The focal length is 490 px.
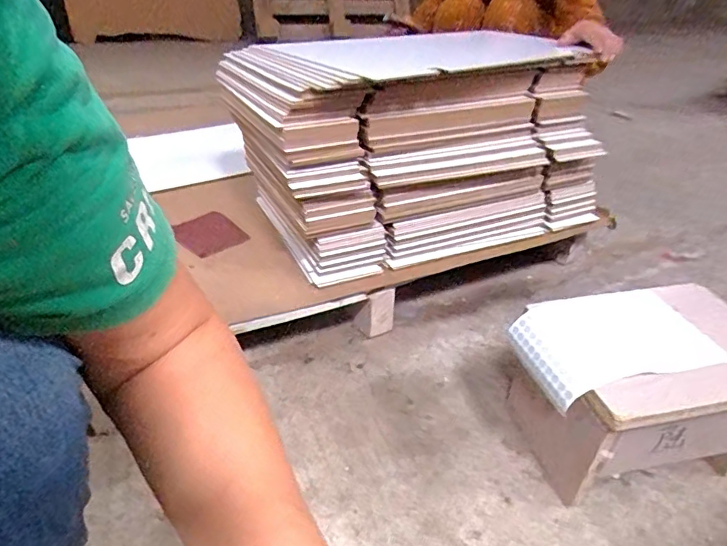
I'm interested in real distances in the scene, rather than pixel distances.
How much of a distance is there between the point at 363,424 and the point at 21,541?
0.493 meters

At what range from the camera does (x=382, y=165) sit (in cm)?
74.7

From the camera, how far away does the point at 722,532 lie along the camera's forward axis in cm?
58.2

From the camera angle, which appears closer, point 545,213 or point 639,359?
point 639,359

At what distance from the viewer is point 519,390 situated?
735 mm

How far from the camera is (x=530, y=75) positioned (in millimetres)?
851

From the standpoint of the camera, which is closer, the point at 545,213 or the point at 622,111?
the point at 545,213

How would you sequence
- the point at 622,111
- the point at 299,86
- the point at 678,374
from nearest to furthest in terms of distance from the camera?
the point at 678,374 → the point at 299,86 → the point at 622,111

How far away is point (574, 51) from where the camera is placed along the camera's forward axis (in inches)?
33.66

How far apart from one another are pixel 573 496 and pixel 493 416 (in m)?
0.141

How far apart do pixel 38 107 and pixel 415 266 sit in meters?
0.703

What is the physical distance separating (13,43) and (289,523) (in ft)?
0.670

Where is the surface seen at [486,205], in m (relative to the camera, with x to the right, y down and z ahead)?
(0.212, -0.117, 0.864)

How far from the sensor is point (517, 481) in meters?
0.623

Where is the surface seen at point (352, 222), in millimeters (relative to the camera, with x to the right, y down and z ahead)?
(-17, -78, 771)

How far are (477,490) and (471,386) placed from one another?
173 millimetres

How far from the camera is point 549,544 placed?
0.560m

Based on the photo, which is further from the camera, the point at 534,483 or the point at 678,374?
the point at 534,483

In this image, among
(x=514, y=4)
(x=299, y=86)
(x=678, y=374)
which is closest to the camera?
(x=678, y=374)

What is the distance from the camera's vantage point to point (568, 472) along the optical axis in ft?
2.042

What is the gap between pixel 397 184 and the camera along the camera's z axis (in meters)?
0.764

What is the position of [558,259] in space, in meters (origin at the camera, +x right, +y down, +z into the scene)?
(0.410, -0.029, 1.052)

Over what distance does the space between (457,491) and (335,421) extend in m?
0.184
